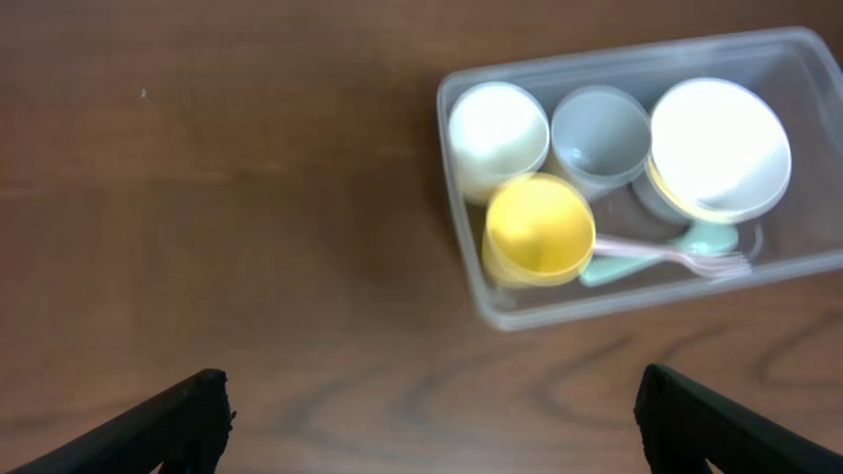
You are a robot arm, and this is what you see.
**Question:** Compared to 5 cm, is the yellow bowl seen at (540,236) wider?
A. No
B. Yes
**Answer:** B.

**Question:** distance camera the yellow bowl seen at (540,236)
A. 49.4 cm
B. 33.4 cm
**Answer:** B.

